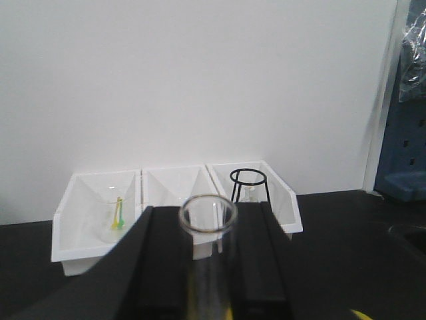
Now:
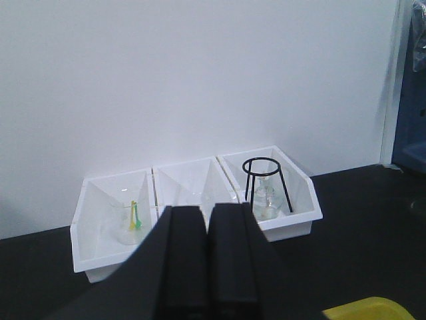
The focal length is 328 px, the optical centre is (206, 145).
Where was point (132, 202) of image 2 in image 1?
[118, 198]
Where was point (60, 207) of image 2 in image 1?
[45, 199]
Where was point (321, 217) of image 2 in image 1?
[301, 230]
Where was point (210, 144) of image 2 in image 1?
[200, 152]
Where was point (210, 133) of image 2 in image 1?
[201, 141]
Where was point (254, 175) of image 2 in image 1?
[240, 184]
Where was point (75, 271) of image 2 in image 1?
[52, 260]
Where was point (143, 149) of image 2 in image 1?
[135, 149]
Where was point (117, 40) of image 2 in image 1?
[122, 41]
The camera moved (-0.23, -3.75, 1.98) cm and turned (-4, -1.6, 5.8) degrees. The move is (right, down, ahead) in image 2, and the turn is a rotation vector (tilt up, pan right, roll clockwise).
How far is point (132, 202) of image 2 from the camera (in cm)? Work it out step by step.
In image 1: (118, 198)
Lens distortion: small
Corrected for the turn = (118, 198) rotated by (4, 1.6, -5.8) degrees = (133, 182)
Shift in y = 182 - 202 = -20 px
Pixels from centre = 182 - 145 = 37 px
Depth = (focal length × move down - pixels from centre × move ahead) / shift = (328 × (-3.75) - 37 × 1.98) / (-20) = (-1230 - 73.26) / (-20) = -1303.26 / (-20) = 65.2 cm
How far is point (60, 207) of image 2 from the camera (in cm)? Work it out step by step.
In image 1: (45, 199)
Lens distortion: small
Corrected for the turn = (45, 199) rotated by (4, 1.6, -5.8) degrees = (63, 190)
Shift in y = 190 - 207 = -17 px
Pixels from centre = 190 - 145 = 45 px
Depth = (focal length × move down - pixels from centre × move ahead) / shift = (328 × (-3.75) - 45 × 1.98) / (-17) = (-1230 - 89.1) / (-17) = -1319.1 / (-17) = 77.6 cm
